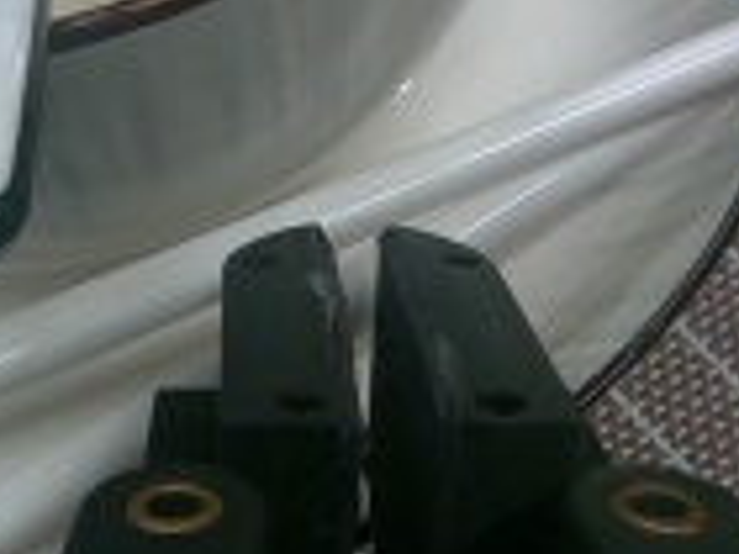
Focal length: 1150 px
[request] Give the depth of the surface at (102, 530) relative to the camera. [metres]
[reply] 0.063 metres from the camera.
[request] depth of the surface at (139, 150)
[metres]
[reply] Close to 0.095 metres.
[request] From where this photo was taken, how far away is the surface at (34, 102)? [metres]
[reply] 0.066 metres from the camera.
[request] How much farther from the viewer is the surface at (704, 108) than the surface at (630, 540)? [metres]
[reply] Approximately 0.068 metres.
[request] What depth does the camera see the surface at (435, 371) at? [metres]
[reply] 0.078 metres from the camera.
